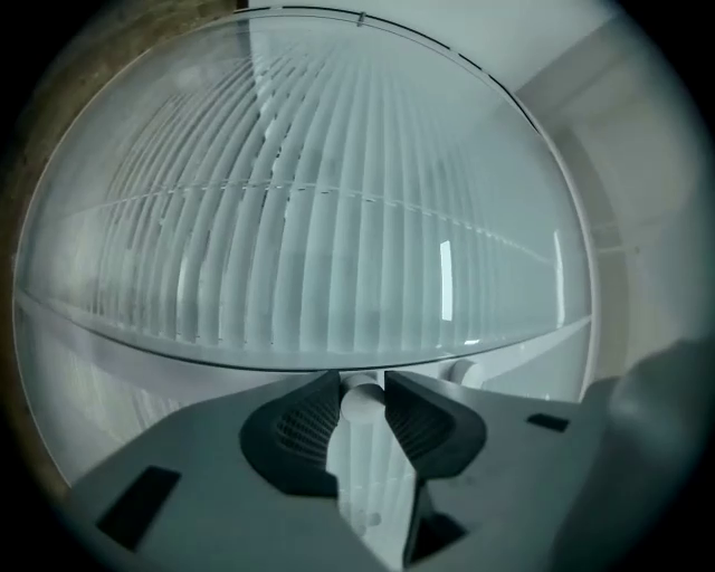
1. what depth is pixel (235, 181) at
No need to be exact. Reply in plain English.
Roughly 11 cm.
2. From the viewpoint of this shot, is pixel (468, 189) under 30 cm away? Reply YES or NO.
YES.
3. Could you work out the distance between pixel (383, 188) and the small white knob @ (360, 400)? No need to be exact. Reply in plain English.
~17 cm
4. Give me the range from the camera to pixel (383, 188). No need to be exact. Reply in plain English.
Looks like 14 cm.
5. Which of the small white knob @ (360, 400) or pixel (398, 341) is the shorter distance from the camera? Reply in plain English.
The small white knob @ (360, 400), I think.
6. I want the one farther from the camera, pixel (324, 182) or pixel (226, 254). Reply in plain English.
The farther one is pixel (324, 182).
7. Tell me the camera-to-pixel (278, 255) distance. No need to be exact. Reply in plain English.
Looks like 11 cm.
